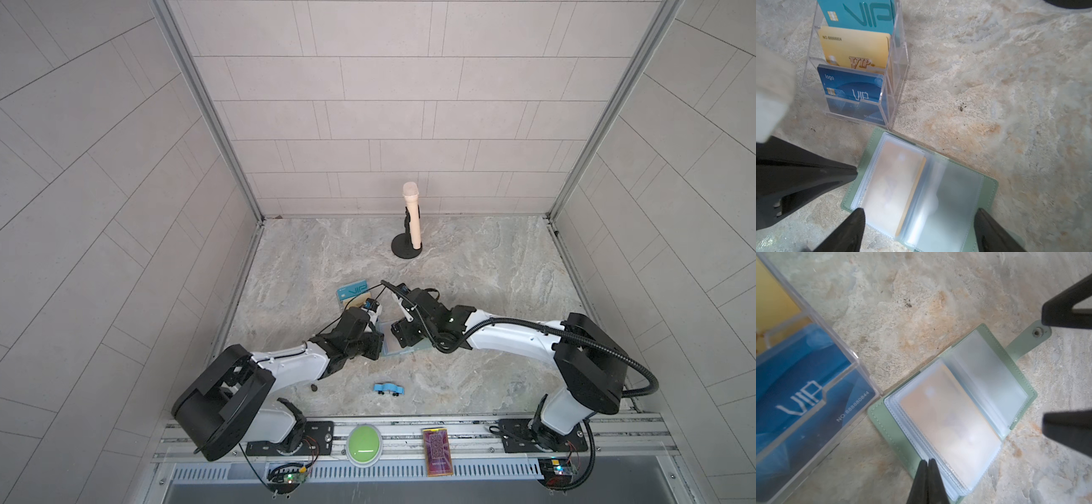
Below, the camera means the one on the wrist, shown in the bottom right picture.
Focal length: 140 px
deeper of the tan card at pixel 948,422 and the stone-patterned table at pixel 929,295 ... the stone-patterned table
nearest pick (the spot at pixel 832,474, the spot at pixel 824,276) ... the spot at pixel 832,474
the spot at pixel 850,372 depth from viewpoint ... 9.4 cm
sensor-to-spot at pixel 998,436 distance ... 12.9 cm
